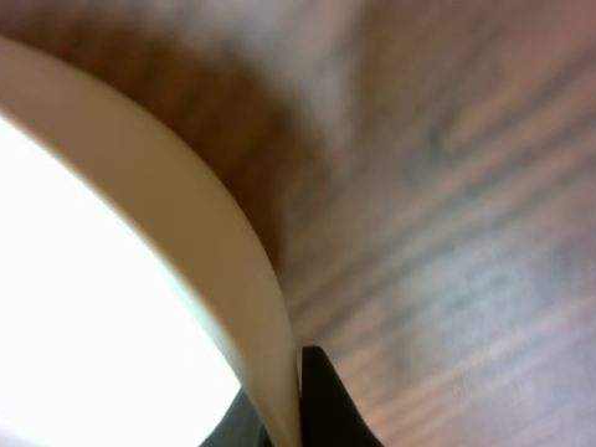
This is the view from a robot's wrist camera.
[request] Depth check: is point column 16, row 291 in front of point column 217, row 142 from the camera's point of view?
[reply] no
[request] Which object, point column 261, row 340 or point column 170, row 91, has more distance to the camera? Tell me briefly.
[reply] Point column 170, row 91 is further.
[request] How far would I have to move to get from point column 489, row 289 to point column 294, row 270 in a straight line? Measure in cm. Tell me briefly.
[reply] It's about 5.6 cm.
